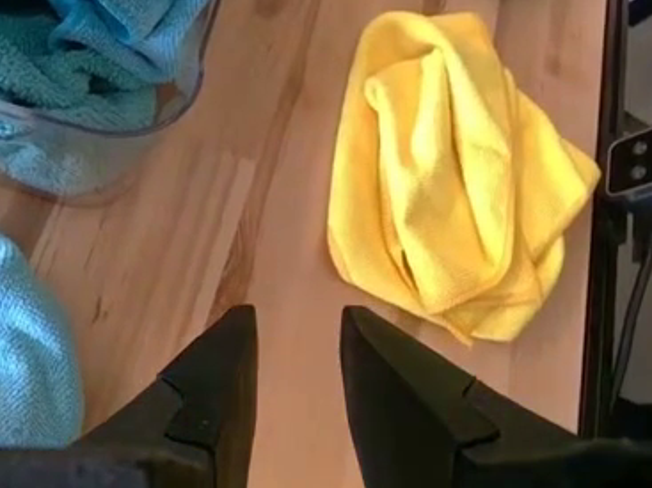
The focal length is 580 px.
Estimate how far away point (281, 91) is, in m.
0.33
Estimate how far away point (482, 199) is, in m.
0.32
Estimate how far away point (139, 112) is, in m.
0.27
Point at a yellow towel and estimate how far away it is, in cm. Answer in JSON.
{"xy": [464, 185], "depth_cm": 32.7}
